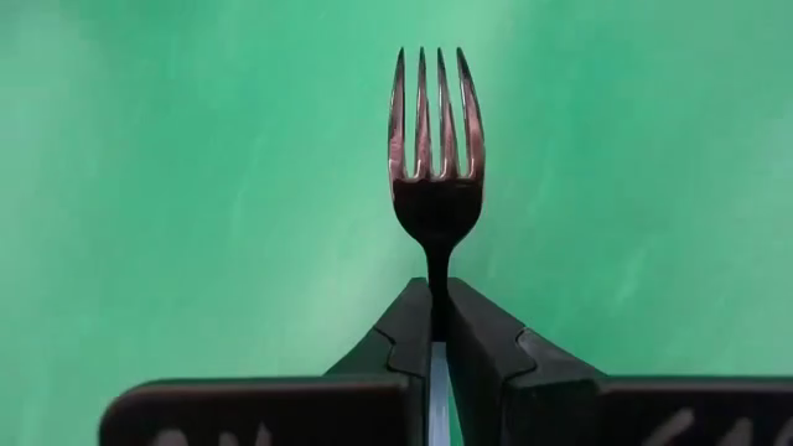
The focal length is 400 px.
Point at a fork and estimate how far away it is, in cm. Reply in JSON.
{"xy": [436, 200], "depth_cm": 9.4}
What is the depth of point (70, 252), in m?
0.155
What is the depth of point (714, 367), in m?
0.136
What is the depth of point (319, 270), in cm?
15.0
